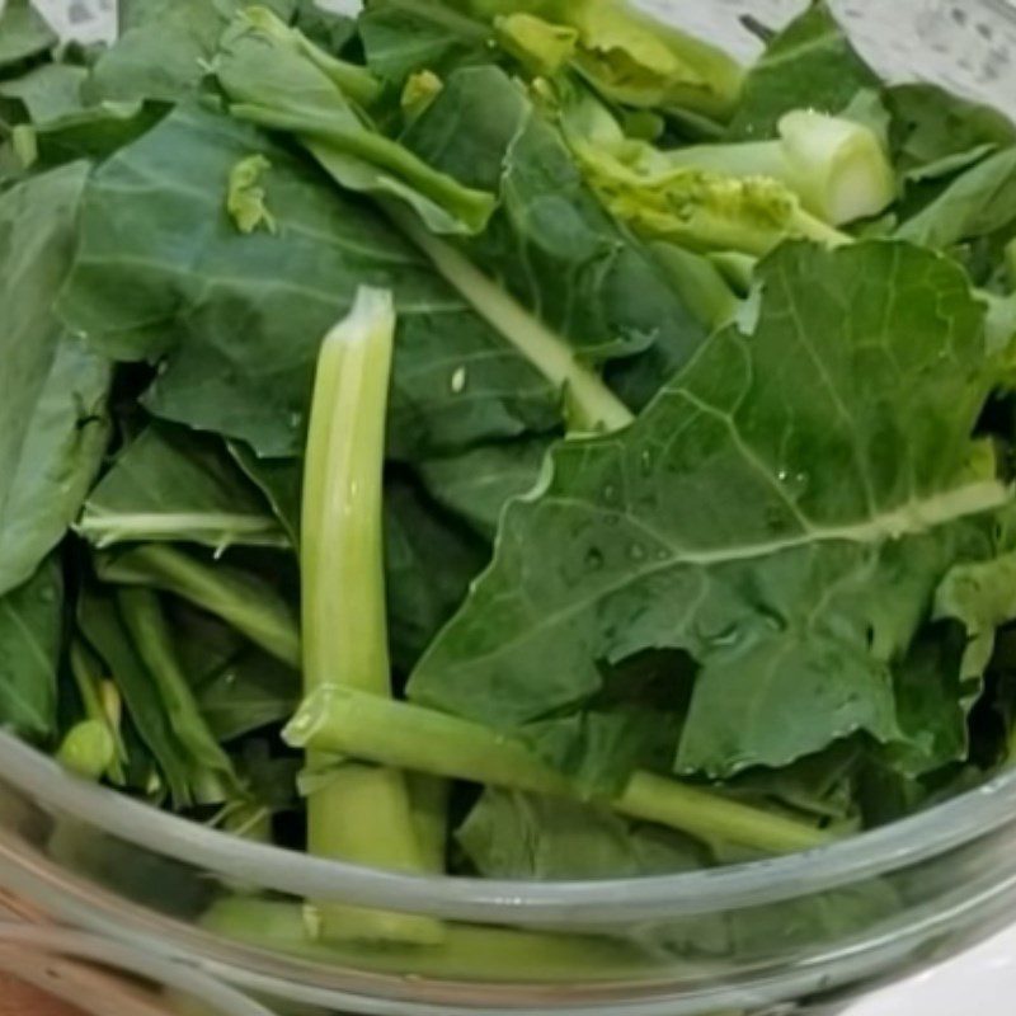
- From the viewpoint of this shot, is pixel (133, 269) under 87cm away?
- Yep
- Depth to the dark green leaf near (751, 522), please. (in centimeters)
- ~47.8cm
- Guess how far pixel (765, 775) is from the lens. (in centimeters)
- ~47.6cm
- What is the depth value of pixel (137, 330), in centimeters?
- ~49.2cm
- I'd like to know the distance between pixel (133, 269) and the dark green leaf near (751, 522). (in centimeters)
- ~9.9cm
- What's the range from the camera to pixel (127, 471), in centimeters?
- ~49.0cm
